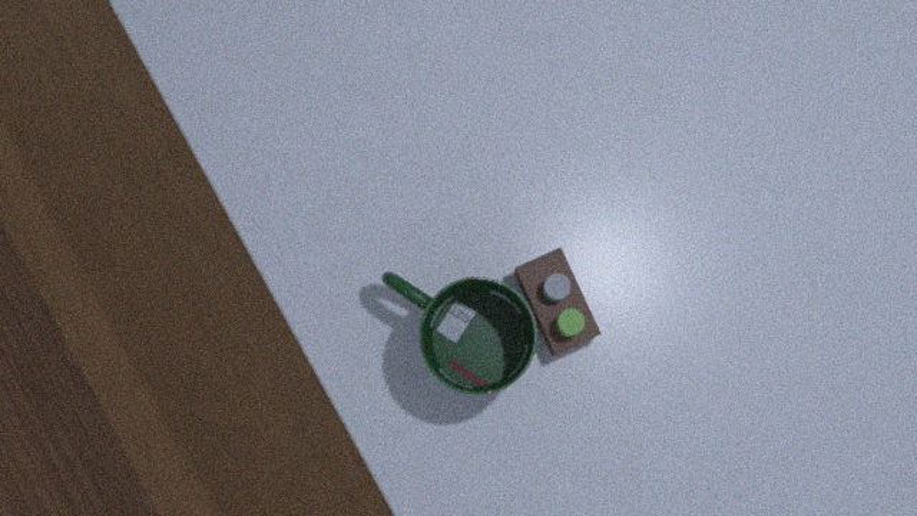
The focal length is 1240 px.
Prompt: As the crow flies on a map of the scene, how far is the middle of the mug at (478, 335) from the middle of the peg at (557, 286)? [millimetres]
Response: 66 mm

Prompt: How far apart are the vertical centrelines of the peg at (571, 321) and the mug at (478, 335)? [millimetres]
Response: 66 mm

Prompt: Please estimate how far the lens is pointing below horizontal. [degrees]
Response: 85 degrees

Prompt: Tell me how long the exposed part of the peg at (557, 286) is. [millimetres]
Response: 26 mm

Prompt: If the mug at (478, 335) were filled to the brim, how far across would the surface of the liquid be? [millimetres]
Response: 77 mm

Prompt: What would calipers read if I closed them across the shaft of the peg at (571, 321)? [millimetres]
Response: 18 mm

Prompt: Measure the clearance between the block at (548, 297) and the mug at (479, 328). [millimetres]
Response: 6 mm

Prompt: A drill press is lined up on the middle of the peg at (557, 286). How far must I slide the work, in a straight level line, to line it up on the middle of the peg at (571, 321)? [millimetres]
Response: 27 mm

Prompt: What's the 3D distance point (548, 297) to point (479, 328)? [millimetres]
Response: 76 mm

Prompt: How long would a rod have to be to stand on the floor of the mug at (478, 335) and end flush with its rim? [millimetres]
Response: 95 mm

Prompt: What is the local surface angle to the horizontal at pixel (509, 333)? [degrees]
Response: 0 degrees

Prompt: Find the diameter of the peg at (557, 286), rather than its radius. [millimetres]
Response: 18 mm

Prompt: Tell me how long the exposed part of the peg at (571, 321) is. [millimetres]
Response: 31 mm

